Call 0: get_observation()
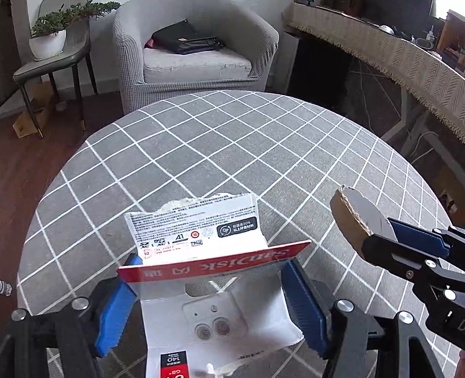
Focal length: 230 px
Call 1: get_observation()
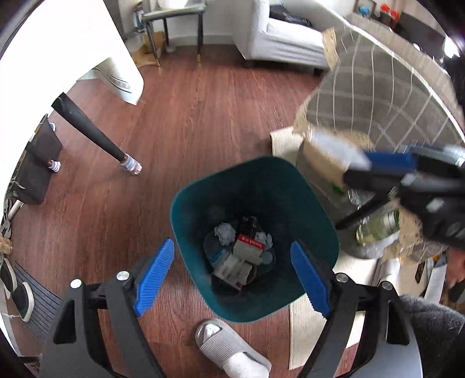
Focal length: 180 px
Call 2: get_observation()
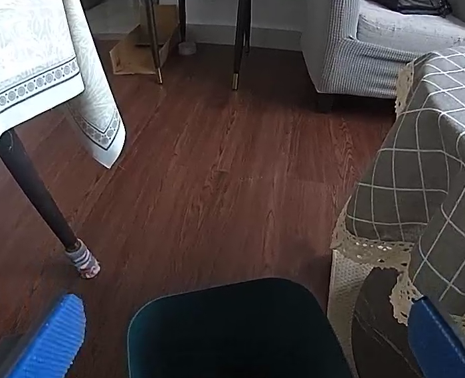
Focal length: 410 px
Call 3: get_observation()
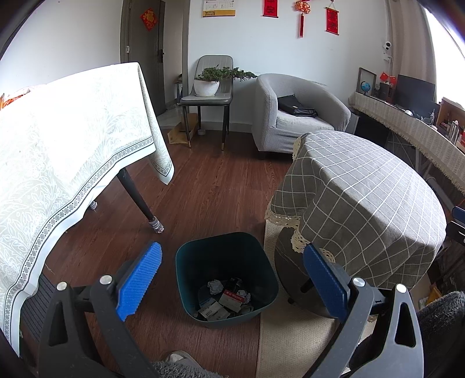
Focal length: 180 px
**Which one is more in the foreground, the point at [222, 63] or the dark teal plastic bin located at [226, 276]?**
the dark teal plastic bin located at [226, 276]

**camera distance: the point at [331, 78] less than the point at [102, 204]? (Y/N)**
N

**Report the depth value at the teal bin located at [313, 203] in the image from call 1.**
27.9 cm

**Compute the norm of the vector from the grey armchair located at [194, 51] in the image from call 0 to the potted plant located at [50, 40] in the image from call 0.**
77.4 cm

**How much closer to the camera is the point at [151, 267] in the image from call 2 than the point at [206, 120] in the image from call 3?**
94.9 cm

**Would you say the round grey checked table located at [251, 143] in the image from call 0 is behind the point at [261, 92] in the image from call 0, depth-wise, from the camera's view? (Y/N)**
N

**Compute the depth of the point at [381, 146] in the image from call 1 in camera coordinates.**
16.0 cm

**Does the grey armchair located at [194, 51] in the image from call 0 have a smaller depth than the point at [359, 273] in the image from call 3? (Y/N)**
N

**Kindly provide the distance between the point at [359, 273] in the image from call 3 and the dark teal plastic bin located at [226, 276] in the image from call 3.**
47.5 cm

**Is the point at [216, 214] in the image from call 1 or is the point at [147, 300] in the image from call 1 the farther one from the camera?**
the point at [216, 214] in the image from call 1

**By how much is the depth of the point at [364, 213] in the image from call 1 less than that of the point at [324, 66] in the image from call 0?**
103.2 cm

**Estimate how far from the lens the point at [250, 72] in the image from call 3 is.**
132.1 cm

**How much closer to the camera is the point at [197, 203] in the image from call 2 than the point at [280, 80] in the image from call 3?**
34.0 cm

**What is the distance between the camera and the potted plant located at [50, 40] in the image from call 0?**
72.5 cm

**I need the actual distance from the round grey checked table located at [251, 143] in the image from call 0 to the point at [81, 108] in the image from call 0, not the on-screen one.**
115.8 cm

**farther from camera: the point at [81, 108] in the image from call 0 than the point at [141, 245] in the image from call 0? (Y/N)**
Y

